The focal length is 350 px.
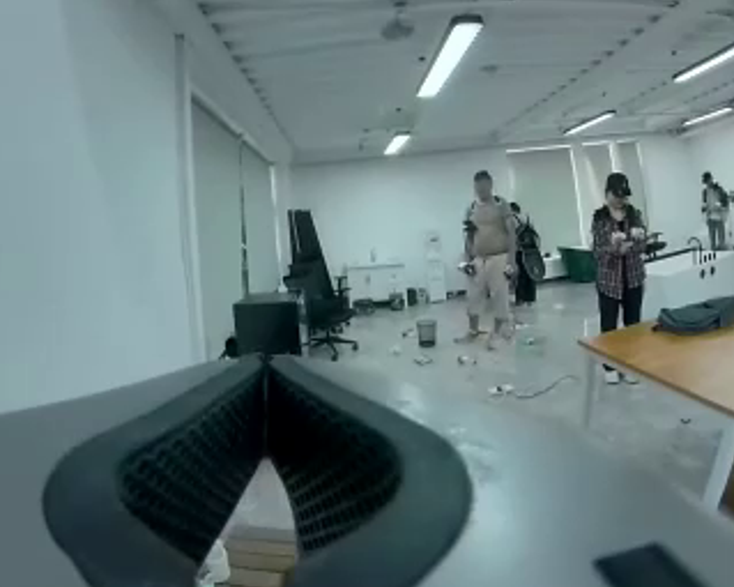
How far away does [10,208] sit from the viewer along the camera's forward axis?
1.823 feet

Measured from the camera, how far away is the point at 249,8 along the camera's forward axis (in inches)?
60.14

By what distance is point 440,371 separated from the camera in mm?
3501

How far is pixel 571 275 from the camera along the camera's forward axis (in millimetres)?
6186

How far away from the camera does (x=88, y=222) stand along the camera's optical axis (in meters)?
0.879

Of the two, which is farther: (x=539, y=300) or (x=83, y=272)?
(x=539, y=300)

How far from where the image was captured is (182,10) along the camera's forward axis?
4.054 ft

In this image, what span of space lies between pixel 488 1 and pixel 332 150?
330.7 cm

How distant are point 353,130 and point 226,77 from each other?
2.409m

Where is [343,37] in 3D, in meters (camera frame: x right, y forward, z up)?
(-0.072, 2.071, 1.810)

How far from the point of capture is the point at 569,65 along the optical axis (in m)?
2.985

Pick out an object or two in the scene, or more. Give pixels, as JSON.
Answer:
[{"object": "wooden table", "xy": [705, 364]}]

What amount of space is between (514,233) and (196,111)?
334.6 cm

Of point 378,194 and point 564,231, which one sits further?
point 564,231

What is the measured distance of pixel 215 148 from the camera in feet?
8.331

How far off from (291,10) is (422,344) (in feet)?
11.874

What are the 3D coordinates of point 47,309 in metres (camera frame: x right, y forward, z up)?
(-0.863, 0.726, -0.108)

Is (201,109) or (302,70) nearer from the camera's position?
(201,109)
